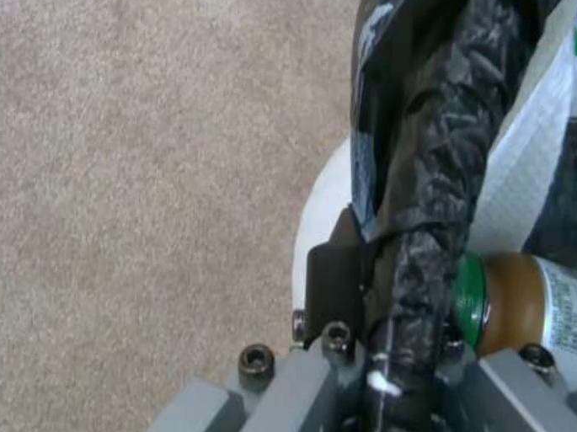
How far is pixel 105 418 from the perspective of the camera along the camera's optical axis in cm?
38.8

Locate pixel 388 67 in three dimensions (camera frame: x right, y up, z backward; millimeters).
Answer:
(25, 28, -101)

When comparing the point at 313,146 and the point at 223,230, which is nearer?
the point at 223,230

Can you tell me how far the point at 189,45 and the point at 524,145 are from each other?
47.0 centimetres

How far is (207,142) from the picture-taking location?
498 millimetres

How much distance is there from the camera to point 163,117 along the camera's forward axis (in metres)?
0.49

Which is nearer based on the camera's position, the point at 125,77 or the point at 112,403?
the point at 112,403

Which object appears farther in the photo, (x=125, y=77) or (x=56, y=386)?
(x=125, y=77)

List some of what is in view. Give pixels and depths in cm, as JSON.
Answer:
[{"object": "tissue", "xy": [531, 171], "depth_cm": 12.6}]

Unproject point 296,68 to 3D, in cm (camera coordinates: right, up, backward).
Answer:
(1.2, 15.2, -57.6)

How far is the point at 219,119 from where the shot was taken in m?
0.51

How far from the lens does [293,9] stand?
60.2 centimetres

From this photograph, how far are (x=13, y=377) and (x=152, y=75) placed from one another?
27.1 cm

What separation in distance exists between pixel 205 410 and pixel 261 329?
386 millimetres

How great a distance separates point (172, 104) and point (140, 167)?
7.1 cm

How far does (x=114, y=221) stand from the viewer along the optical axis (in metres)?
0.44

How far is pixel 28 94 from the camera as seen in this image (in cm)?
44.3

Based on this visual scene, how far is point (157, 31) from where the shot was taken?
0.52 metres
